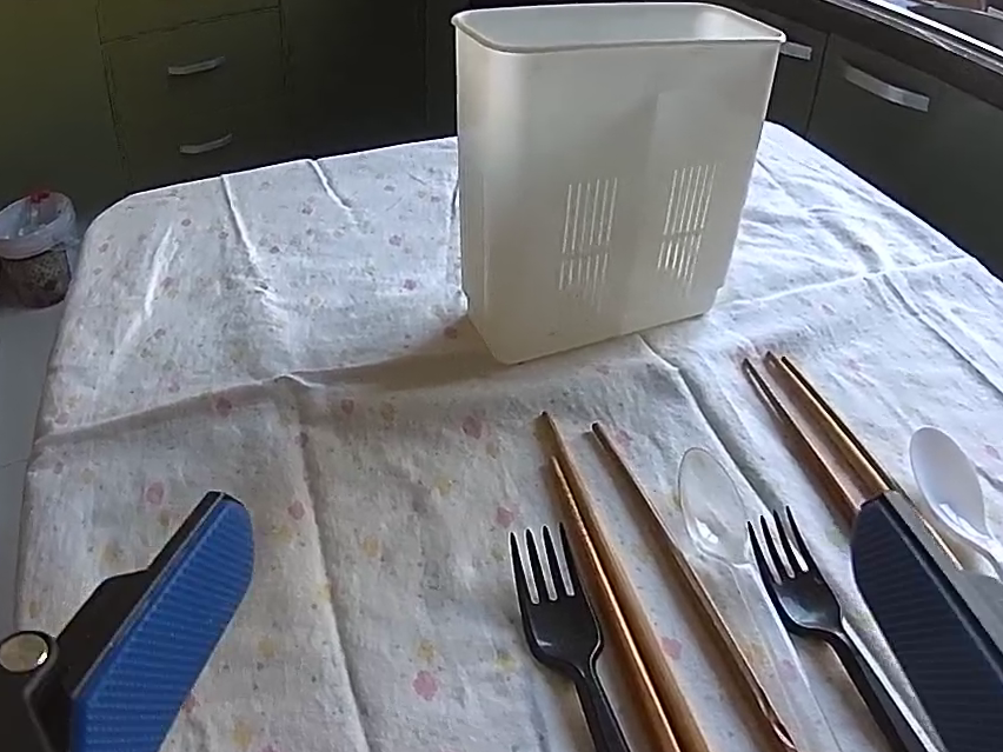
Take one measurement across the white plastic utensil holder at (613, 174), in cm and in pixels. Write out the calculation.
Physical span ~ 16.8 cm
Opposite edges: (618, 3), (622, 337)
Apparent span = sqrt((622 - 618)**2 + (337 - 3)**2) = 334 px
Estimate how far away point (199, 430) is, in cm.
30.1
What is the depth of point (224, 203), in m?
0.472
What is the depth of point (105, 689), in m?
0.062
